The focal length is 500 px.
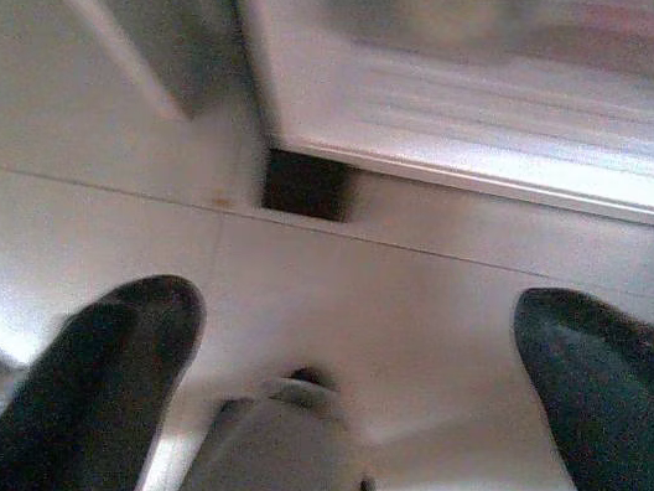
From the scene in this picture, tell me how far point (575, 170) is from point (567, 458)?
0.565 metres

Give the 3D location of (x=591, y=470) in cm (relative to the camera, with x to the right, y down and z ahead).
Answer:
(4.1, 3.5, 7.8)

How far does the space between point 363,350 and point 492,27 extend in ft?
1.310

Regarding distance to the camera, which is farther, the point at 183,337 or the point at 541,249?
the point at 541,249

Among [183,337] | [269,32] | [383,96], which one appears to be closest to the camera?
[183,337]

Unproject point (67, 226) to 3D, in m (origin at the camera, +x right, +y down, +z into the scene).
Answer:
(-0.342, -0.025, 0.649)

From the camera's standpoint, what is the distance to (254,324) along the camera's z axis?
25.45 inches

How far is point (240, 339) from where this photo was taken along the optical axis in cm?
64.5

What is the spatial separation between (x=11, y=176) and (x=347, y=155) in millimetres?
446

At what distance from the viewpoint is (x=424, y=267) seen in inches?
25.90

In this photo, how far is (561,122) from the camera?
0.579 meters

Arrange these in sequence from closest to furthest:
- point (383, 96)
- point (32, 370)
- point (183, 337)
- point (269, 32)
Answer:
point (32, 370), point (183, 337), point (269, 32), point (383, 96)

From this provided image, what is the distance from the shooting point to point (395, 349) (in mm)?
649

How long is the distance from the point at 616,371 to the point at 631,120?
61.3cm

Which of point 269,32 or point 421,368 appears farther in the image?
point 421,368

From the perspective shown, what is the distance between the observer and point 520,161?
22.87 inches

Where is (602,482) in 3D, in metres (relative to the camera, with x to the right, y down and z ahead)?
(0.041, 0.036, 0.076)

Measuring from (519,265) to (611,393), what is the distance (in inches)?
24.47

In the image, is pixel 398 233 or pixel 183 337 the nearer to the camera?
pixel 183 337

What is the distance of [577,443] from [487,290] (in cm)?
60.0

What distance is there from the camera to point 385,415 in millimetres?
640

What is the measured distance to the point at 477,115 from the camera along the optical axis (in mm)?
577

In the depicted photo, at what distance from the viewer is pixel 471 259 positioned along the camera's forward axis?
0.659 meters
